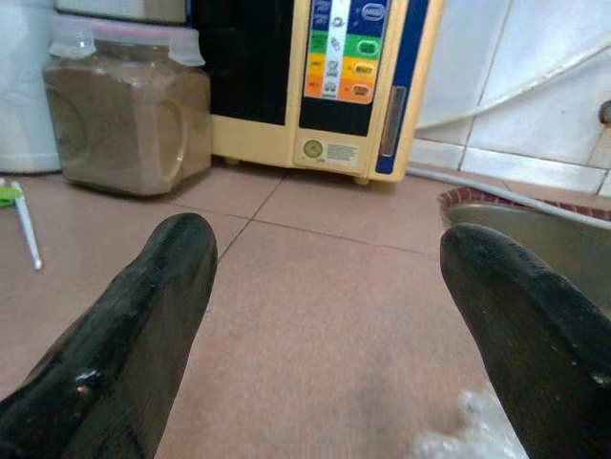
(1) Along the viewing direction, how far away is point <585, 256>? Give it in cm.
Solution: It's about 47.9 cm away.
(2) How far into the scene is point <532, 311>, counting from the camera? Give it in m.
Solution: Roughly 0.068 m from the viewpoint.
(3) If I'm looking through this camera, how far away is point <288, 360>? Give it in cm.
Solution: The camera is 20.6 cm from point <288, 360>.
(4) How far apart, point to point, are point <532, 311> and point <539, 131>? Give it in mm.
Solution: 540 mm or so.
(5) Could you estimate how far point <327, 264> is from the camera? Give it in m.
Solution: 0.294 m from the camera.
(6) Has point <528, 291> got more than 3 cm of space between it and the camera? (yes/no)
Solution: Yes
